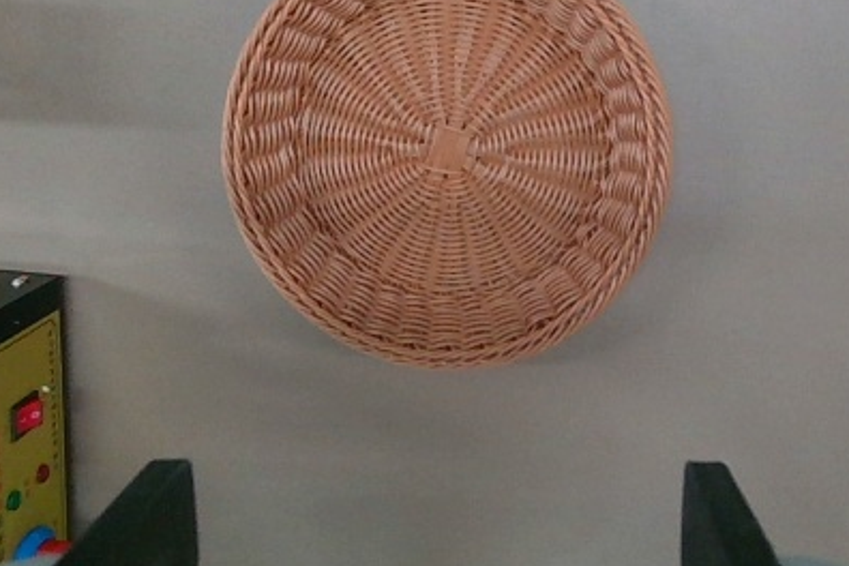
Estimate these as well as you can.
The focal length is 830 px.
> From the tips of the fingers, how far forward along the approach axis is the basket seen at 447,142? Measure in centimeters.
42.8 centimeters from the fingertips.
